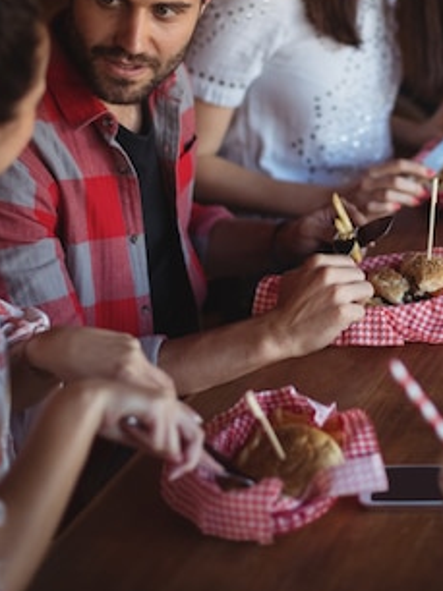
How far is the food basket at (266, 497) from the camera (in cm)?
143.8
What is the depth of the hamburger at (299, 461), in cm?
150.2
